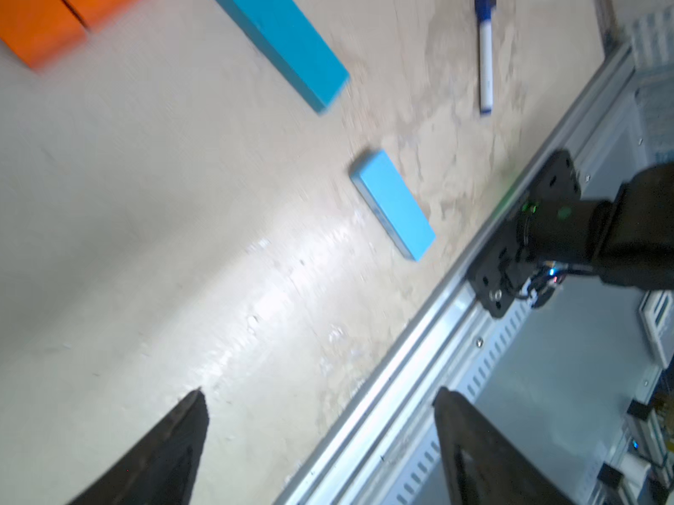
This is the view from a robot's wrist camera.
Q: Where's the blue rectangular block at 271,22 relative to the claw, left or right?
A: left
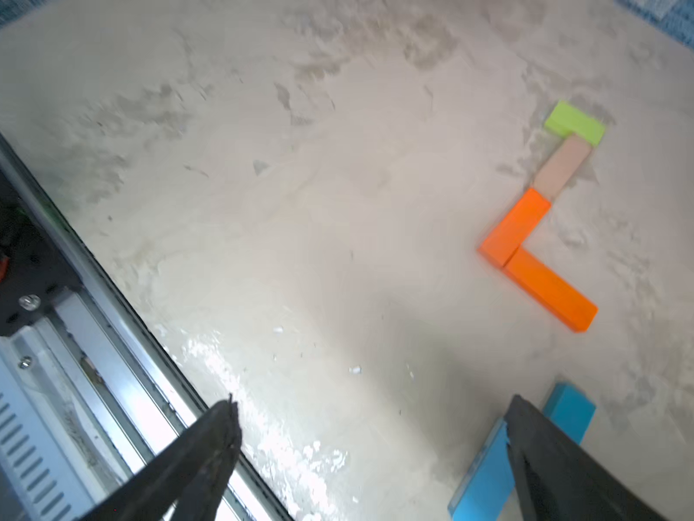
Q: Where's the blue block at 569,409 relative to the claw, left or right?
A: right
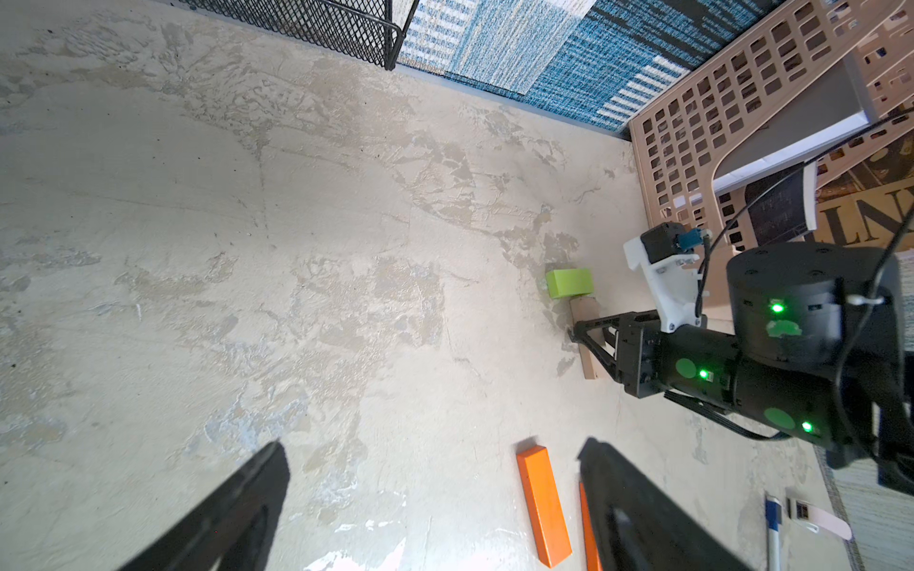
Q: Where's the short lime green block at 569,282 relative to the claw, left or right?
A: right
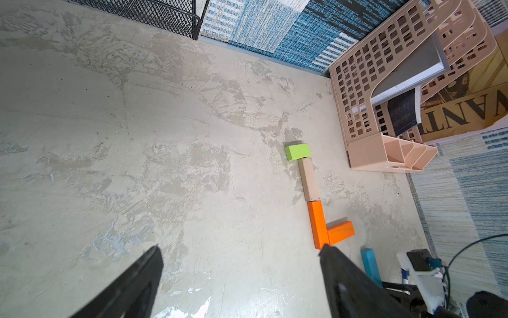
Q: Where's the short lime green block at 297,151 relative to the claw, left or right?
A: right
